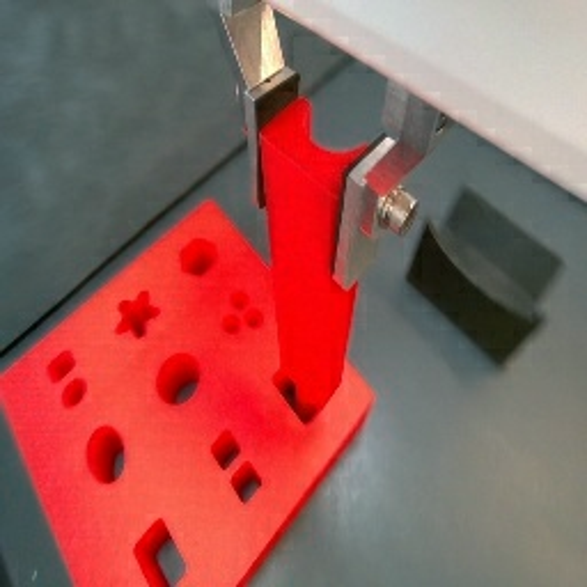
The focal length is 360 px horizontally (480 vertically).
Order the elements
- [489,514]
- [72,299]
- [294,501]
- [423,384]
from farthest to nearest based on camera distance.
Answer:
[72,299]
[423,384]
[489,514]
[294,501]

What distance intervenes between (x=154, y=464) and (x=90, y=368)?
0.292 feet

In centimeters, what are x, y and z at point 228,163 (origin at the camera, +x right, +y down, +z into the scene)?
(-7.7, -13.1, 47.5)

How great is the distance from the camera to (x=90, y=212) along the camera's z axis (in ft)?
1.288

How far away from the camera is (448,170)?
18.39 inches

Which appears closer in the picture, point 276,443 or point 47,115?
point 276,443

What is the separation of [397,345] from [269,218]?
253 millimetres

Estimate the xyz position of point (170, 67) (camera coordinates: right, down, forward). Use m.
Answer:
(-0.137, -0.202, 0.421)

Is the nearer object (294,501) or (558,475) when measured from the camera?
(294,501)

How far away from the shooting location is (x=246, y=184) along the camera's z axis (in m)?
0.458

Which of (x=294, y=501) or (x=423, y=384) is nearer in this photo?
(x=294, y=501)

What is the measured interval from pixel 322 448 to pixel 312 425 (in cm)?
1.5

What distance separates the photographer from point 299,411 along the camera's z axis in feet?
1.066

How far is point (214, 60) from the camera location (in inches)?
17.80

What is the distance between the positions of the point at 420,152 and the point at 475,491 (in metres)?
0.287

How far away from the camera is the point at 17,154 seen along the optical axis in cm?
34.5

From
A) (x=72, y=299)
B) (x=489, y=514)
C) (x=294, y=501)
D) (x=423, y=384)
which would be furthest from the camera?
(x=72, y=299)

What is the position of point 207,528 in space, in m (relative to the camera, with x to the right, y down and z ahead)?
(-0.056, 0.124, 0.254)

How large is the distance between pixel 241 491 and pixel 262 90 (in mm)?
250

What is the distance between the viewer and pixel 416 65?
0.069m

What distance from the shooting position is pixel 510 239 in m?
0.390

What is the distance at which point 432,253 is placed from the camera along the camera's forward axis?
35.0cm

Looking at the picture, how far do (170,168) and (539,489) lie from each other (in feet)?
1.494
